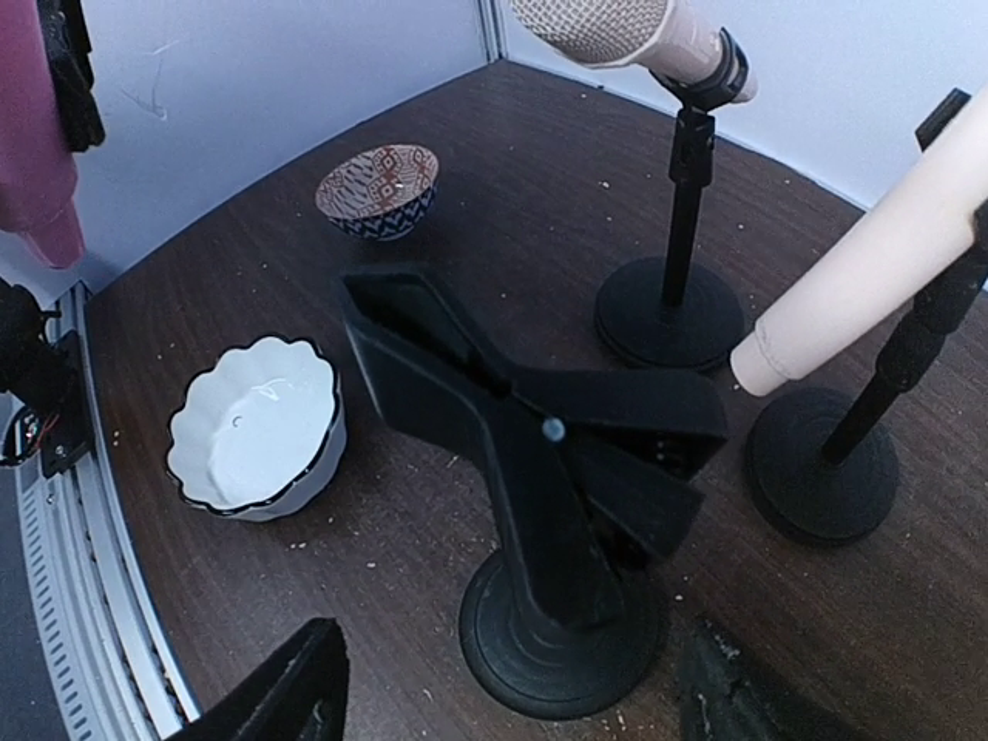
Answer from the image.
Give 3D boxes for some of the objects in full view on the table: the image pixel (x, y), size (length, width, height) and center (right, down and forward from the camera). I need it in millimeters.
- white scalloped bowl: [257, 436], [139, 132, 44], [-161, 43, 341] mm

